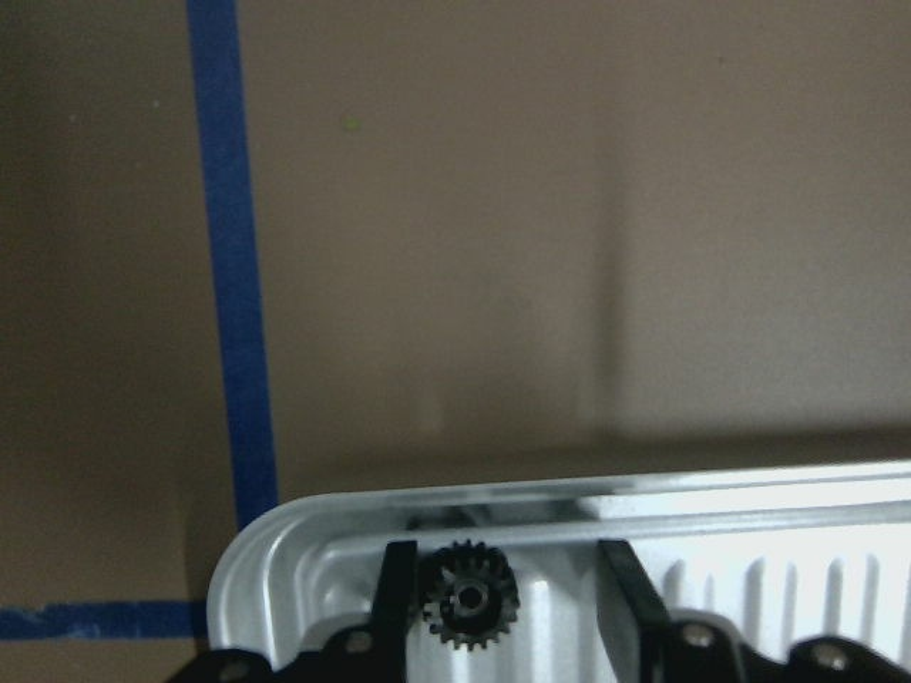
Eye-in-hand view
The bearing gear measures 21 millimetres across.
